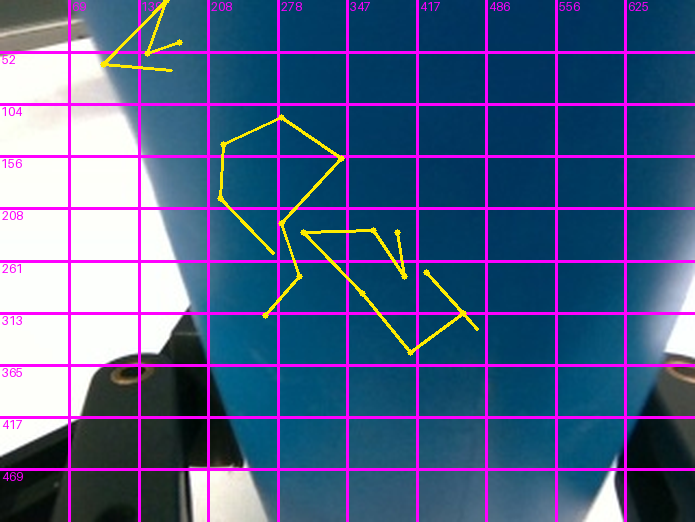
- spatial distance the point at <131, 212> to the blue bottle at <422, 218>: 0.25 meters.
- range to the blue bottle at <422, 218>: 0.04 meters.
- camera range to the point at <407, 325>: 0.05 meters.
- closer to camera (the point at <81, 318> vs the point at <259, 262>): The point at <259, 262>.
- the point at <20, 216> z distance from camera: 0.27 meters.
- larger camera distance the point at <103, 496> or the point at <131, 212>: The point at <131, 212>.
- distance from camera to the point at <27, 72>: 0.43 meters.
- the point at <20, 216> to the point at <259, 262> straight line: 0.29 meters.
